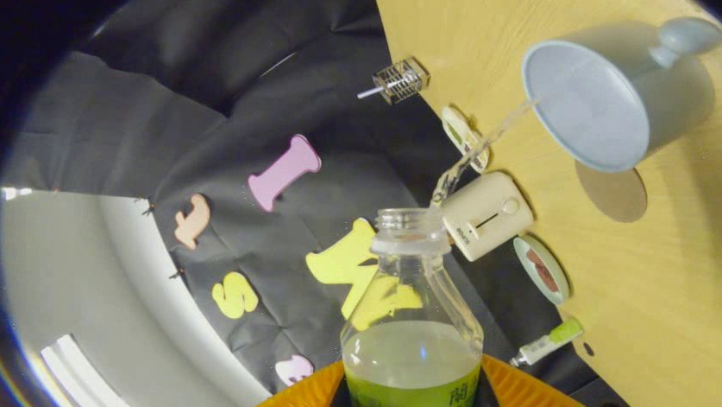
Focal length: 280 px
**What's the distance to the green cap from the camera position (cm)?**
50

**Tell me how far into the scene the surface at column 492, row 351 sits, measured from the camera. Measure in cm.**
73

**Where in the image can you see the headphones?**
No headphones in this image.

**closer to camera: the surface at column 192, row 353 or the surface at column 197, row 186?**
surface at column 197, row 186

